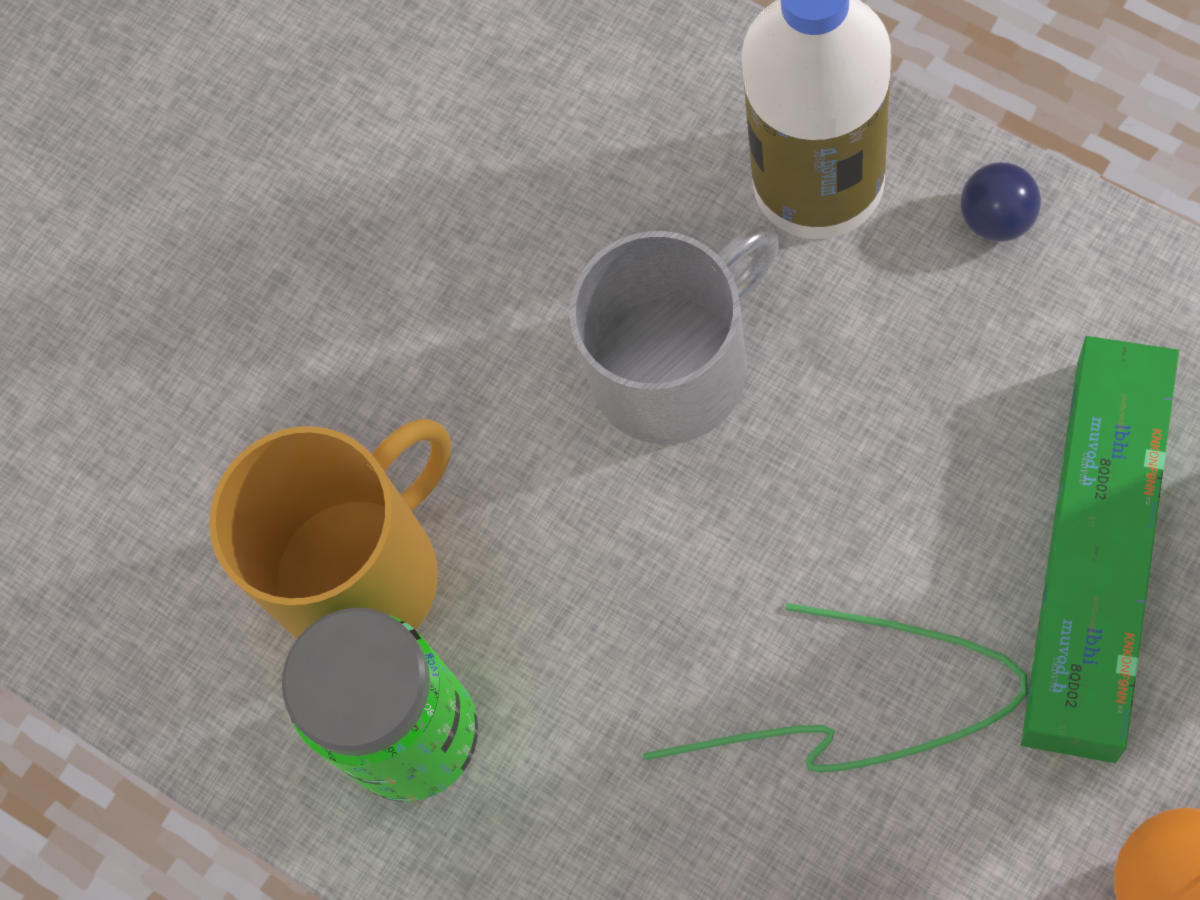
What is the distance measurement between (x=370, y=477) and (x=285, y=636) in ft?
0.333

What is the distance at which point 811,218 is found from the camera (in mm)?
1041

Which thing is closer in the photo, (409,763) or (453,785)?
(409,763)

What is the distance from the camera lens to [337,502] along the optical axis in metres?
1.040

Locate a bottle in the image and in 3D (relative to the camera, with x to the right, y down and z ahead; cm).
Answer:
[817,113], at (9.8, -15.2, 93.8)

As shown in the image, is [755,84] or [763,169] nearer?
[755,84]

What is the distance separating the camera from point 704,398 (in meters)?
0.992

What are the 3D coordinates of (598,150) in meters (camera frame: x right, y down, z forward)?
(-0.001, -0.158, 1.094)

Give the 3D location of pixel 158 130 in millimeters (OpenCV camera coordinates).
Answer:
(-240, -174, 1127)

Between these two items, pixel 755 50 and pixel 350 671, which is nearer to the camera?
pixel 350 671

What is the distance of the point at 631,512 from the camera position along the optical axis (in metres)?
1.029

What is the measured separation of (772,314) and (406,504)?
21.3cm

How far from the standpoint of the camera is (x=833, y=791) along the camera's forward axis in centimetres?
97.5

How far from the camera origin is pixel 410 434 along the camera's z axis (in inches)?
37.53

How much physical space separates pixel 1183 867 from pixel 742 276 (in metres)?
0.352

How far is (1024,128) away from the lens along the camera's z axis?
197.5 cm

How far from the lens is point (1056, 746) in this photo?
0.956 meters

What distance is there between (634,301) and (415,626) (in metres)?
0.198
